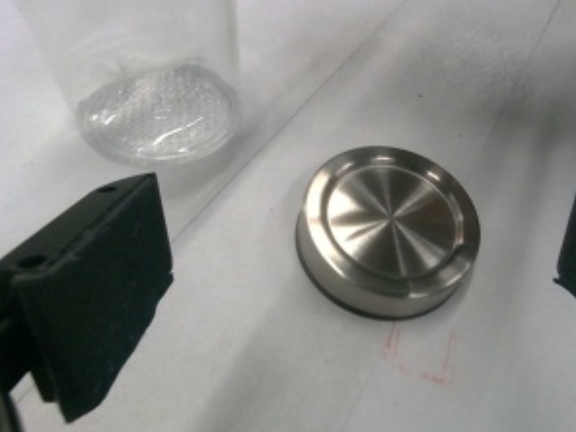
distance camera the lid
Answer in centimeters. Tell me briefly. Close to 16.0 centimetres.
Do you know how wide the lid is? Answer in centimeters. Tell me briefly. Something like 6.9 centimetres.
